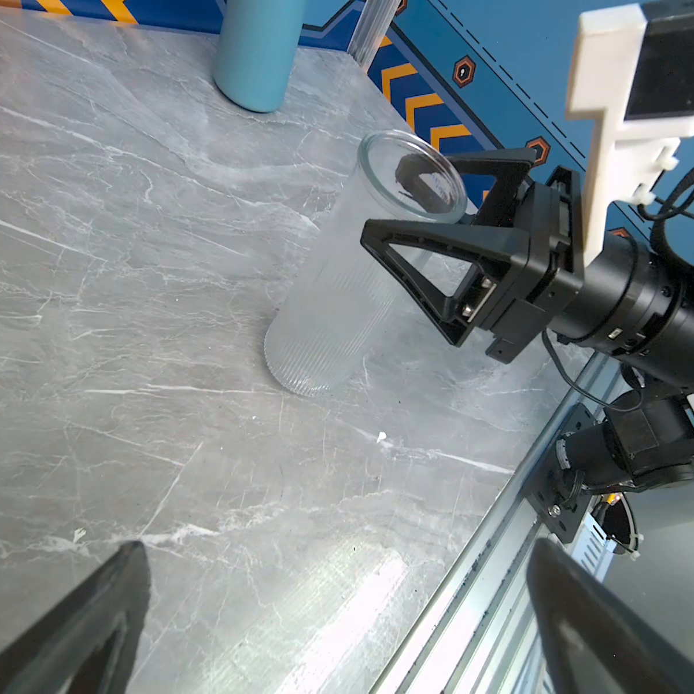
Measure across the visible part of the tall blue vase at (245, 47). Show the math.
True size ≈ 9.3 cm
Edge pixels: (219, 42), (293, 58)
Size in the image = sqrt((293 - 219)^2 + (58 - 42)^2) = 76 px
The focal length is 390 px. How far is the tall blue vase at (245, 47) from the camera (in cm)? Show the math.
Distance = focal length * true size / size in the image = 390 * 9.3 / 76 = 47.7 cm
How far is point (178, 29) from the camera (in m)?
0.582
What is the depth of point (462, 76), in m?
0.718
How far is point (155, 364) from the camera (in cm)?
31.6
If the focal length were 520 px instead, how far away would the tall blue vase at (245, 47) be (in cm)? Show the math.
Distance = focal length * true size / size in the image = 520 * 9.3 / 76 = 63.6 cm
